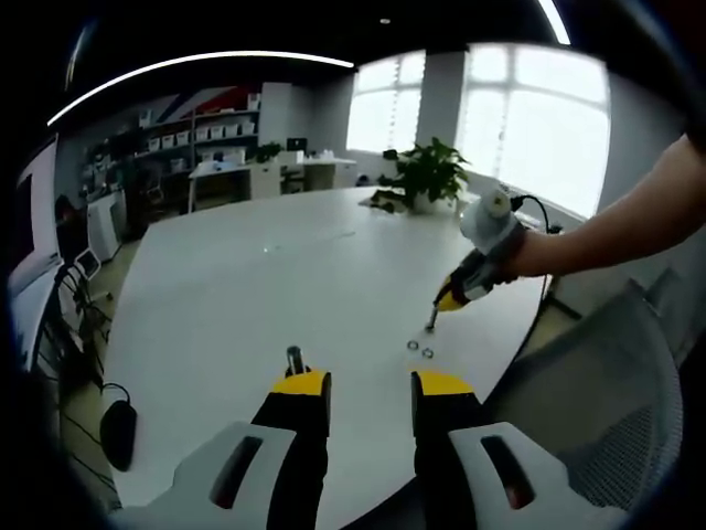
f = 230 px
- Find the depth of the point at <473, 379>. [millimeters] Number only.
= 309
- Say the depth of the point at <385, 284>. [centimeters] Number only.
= 51.9
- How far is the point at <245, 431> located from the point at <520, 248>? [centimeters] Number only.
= 31.5
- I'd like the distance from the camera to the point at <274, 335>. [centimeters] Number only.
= 35.3
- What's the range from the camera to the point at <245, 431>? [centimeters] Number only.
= 5.4
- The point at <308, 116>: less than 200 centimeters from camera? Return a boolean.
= false
